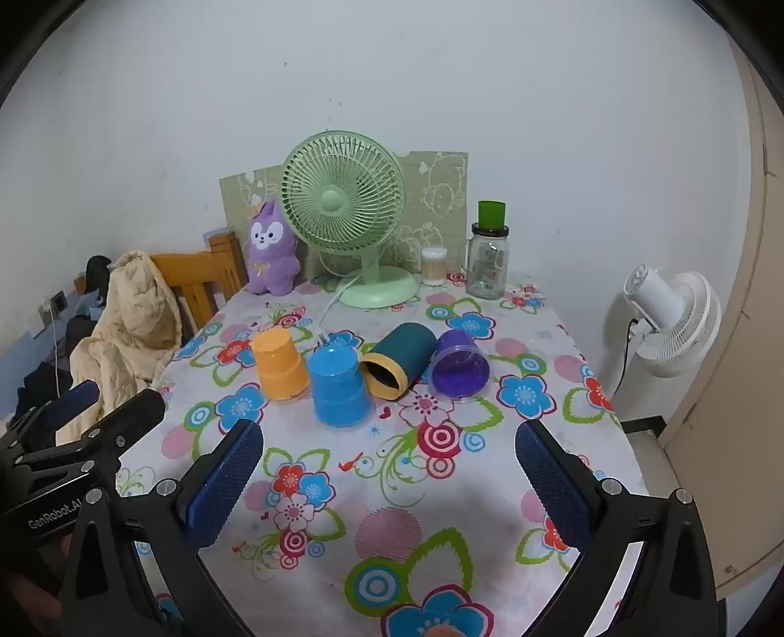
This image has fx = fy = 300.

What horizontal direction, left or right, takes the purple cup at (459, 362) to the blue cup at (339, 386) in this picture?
left

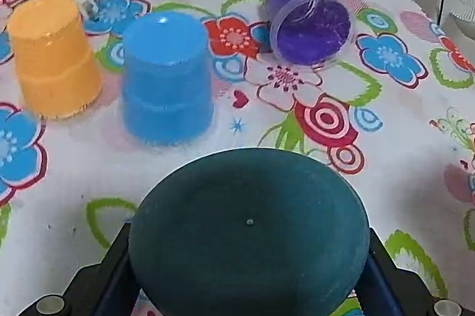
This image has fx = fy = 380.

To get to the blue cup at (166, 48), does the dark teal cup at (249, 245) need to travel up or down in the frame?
up

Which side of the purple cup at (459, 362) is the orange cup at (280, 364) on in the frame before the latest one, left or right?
left

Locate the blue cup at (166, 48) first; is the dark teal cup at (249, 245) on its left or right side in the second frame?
right

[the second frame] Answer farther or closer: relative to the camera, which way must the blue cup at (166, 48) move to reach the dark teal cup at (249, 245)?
closer

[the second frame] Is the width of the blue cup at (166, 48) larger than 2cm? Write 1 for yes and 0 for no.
1

